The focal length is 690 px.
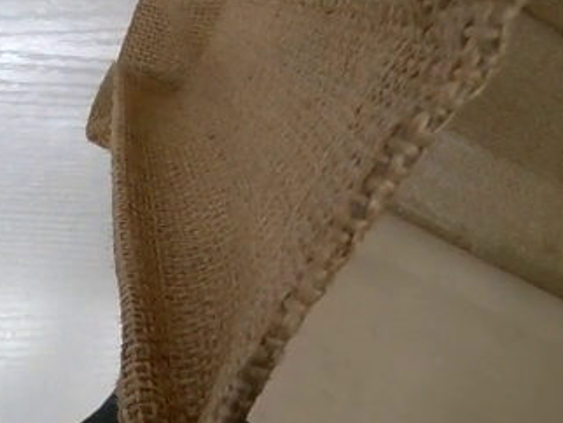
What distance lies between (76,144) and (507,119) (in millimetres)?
186

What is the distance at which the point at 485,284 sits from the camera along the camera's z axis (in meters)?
0.308

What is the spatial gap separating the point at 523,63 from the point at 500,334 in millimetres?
114

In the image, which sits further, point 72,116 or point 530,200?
point 530,200

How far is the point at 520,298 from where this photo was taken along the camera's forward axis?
1.021 feet

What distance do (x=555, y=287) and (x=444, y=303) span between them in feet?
0.228

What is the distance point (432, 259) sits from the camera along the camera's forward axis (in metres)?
0.305

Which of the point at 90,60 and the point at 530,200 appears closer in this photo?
the point at 90,60

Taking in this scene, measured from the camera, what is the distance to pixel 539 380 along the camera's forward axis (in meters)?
0.280

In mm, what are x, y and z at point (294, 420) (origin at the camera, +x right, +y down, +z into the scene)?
(4, 67, 215)

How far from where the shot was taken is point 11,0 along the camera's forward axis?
0.279m

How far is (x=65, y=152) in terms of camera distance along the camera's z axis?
0.956 feet

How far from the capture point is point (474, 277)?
30.8 cm

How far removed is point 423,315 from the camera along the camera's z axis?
0.277 meters

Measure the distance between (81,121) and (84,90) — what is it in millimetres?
13

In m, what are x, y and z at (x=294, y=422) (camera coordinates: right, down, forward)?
(0.004, 0.067, 0.215)

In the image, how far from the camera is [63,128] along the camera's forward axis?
0.952 feet

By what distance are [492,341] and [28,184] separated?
205 millimetres

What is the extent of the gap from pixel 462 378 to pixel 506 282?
6.8 cm

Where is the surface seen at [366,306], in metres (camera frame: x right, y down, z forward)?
(0.032, 0.037, 0.266)
